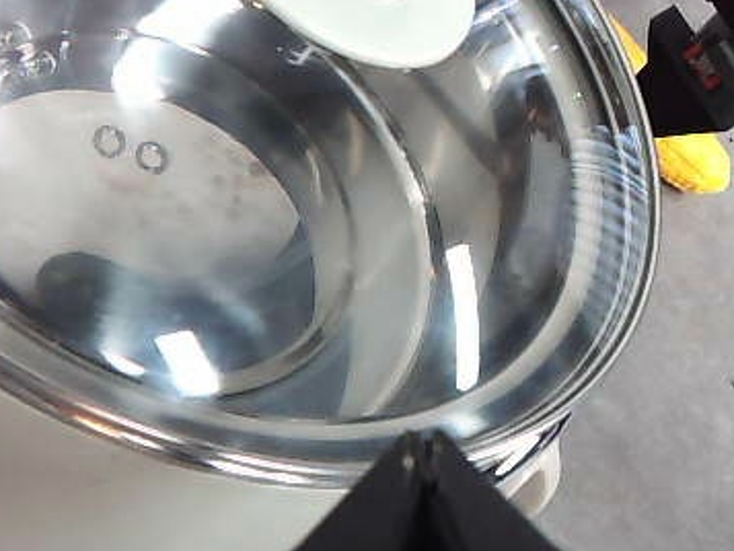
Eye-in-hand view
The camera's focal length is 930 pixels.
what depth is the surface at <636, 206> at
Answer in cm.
27 centimetres

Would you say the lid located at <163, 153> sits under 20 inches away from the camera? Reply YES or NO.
YES

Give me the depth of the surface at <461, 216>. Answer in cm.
32 centimetres

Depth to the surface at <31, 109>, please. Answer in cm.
30 centimetres

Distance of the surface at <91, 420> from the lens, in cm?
17 centimetres

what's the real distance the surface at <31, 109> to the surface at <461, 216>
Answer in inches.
6 inches

